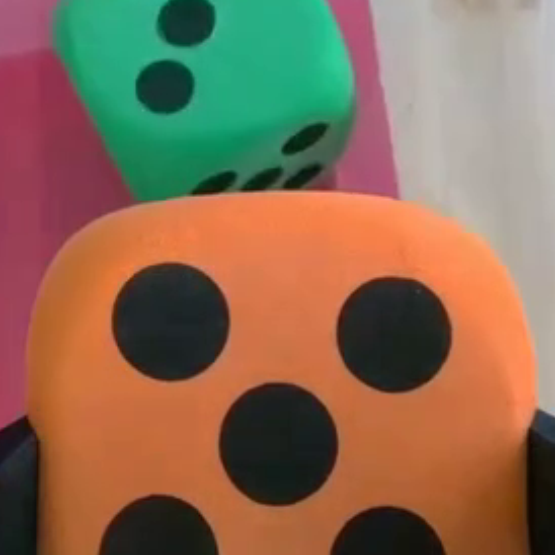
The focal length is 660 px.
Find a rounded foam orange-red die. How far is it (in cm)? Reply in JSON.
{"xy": [282, 503], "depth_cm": 9.2}
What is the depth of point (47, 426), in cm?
9.5
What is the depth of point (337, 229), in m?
0.098
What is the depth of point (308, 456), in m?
0.093
